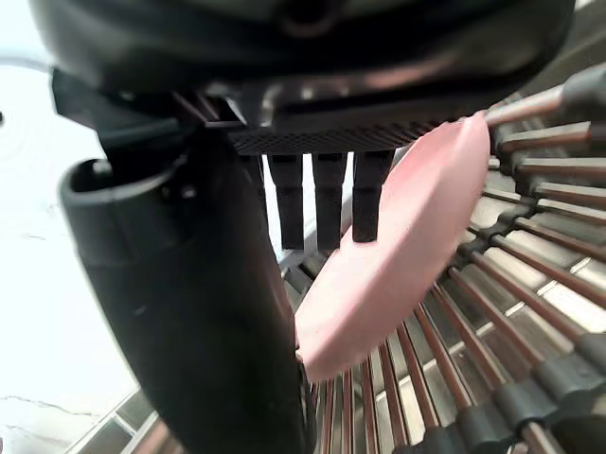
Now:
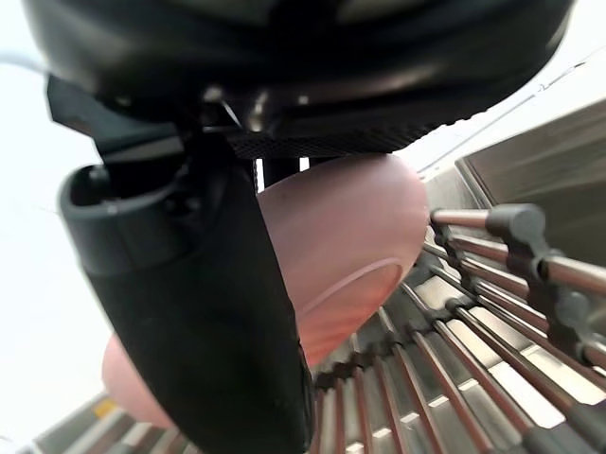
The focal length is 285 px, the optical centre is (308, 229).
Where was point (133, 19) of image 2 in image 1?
on the gripper
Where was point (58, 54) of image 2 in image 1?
on the gripper
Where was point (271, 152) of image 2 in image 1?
on the gripper
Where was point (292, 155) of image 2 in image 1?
on the gripper
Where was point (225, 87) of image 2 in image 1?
on the gripper
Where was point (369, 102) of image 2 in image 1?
on the gripper
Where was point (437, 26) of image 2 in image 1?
on the gripper
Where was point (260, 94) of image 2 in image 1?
on the gripper
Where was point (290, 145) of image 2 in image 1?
on the gripper
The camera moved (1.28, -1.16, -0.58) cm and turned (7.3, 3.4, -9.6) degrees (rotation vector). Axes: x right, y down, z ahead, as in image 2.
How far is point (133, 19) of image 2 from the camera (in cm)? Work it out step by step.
Same point in image 1: it moves with the camera, so can't triangulate
Depth by eye ≈ 3.8 cm
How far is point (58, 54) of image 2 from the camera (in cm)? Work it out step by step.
Same point in image 1: it moves with the camera, so can't triangulate
Depth by eye ≈ 4.3 cm
